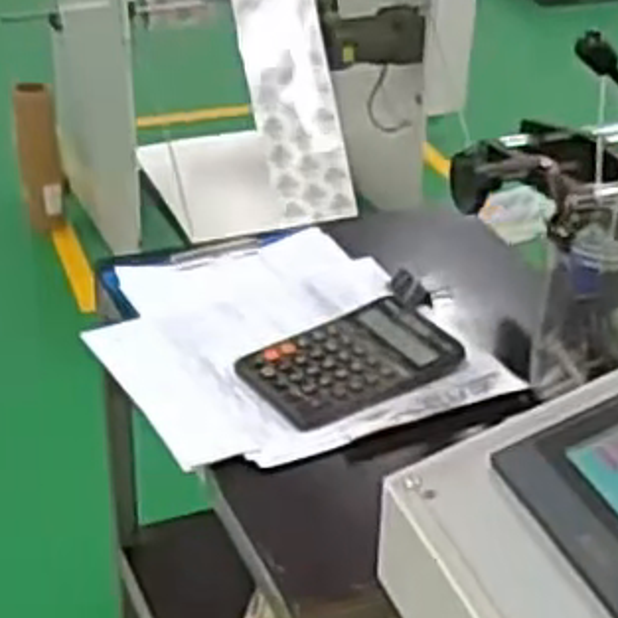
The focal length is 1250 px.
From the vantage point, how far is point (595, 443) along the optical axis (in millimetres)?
749

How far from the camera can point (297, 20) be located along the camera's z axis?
251.8cm

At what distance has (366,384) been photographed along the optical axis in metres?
1.037

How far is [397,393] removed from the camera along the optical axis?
1030 mm

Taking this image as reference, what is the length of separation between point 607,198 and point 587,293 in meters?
0.079

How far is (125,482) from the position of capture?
1.380 m

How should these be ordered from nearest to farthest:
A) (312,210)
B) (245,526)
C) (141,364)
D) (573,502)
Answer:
(573,502) < (245,526) < (141,364) < (312,210)

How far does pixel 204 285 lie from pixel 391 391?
0.839 ft

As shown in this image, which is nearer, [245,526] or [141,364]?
[245,526]

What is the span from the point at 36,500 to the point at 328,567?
1160 millimetres

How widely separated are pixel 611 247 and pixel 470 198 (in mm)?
132

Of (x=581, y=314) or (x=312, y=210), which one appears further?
(x=312, y=210)

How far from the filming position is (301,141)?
256.5 cm

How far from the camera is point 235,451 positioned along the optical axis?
978mm

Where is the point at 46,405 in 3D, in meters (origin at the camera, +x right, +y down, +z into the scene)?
(-0.433, 0.160, 2.072)

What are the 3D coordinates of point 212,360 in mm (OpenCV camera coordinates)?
(-83, 45, 1082)

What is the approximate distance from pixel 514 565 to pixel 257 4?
1.997 m

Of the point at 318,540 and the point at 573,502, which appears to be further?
the point at 318,540

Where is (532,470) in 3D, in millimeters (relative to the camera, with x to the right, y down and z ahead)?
(135, 98, 749)

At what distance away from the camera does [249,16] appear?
257.4cm

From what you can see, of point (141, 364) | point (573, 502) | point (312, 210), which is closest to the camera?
point (573, 502)

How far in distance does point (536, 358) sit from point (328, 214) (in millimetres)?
1601

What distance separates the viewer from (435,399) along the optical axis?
3.392 feet
